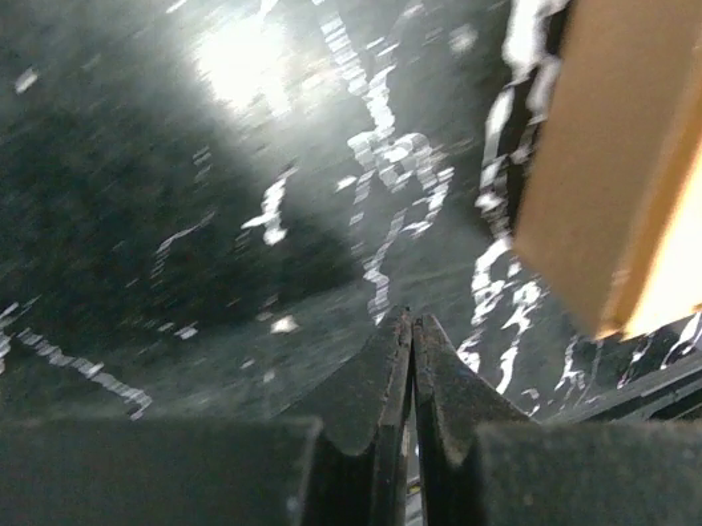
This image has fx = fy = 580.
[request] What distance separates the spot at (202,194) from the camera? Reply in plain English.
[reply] The z-distance from the camera to the spot at (202,194) is 5.1 inches.
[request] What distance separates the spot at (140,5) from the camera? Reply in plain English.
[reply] The z-distance from the camera to the spot at (140,5) is 4.1 inches.
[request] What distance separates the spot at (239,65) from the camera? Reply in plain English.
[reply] The z-distance from the camera to the spot at (239,65) is 4.6 inches.
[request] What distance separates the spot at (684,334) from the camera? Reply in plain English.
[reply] The z-distance from the camera to the spot at (684,334) is 11.9 inches.
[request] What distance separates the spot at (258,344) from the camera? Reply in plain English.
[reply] The z-distance from the camera to the spot at (258,344) is 6.3 inches.
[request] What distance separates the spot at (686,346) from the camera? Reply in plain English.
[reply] The z-distance from the camera to the spot at (686,346) is 12.3 inches.
